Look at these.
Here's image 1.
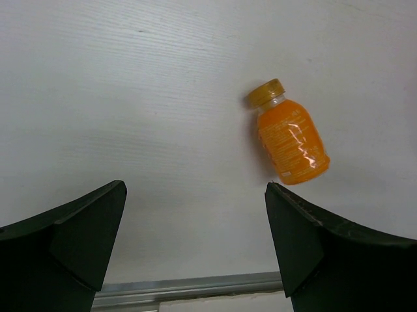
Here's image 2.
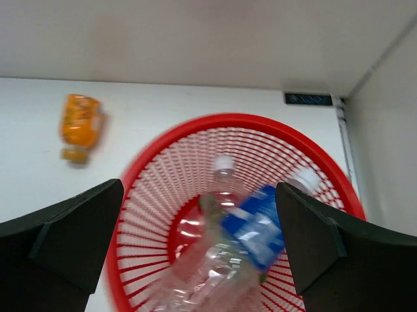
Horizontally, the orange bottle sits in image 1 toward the right.
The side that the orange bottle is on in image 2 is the left.
